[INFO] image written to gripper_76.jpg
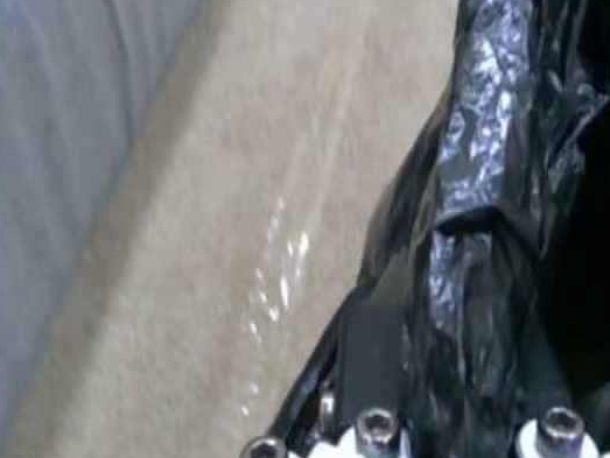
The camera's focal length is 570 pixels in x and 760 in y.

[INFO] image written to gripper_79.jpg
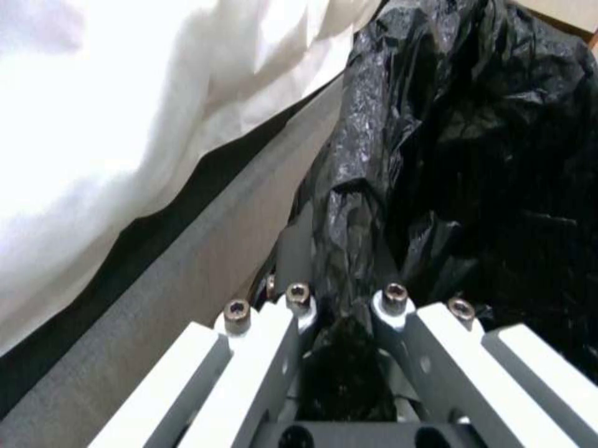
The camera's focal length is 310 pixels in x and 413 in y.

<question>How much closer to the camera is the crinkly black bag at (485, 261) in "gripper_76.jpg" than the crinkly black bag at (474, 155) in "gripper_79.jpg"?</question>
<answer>2.8 in</answer>
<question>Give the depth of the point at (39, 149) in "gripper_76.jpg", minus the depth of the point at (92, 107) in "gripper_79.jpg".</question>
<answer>11.4 in</answer>
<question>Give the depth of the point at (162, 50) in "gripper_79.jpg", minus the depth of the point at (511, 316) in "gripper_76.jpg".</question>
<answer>2.0 in</answer>
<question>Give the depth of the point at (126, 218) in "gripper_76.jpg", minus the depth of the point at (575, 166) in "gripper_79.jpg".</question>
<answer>14.1 in</answer>
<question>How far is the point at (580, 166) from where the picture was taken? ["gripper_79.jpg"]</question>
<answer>6.4 in</answer>
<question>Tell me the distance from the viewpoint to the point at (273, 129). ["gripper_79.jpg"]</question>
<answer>18.4 in</answer>
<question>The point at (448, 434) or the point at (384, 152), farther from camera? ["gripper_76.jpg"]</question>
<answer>The point at (384, 152)</answer>
